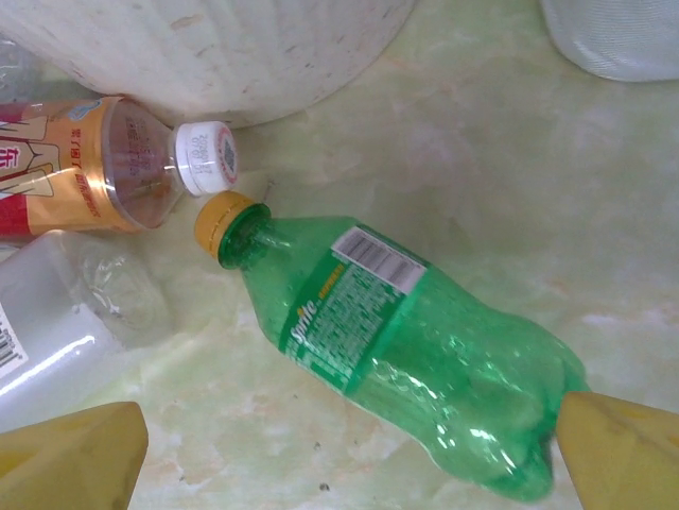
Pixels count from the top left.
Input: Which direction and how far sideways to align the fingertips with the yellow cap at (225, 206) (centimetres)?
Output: left 5.0 centimetres
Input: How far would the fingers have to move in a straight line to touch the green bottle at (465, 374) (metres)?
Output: 0.053 metres
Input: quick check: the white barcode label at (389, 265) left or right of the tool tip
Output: right
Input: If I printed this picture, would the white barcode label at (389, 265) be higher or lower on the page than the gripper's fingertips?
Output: higher
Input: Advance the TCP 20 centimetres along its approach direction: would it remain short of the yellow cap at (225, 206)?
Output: no
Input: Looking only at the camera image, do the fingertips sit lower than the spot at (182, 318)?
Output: yes
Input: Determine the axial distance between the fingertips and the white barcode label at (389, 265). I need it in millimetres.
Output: 59 millimetres
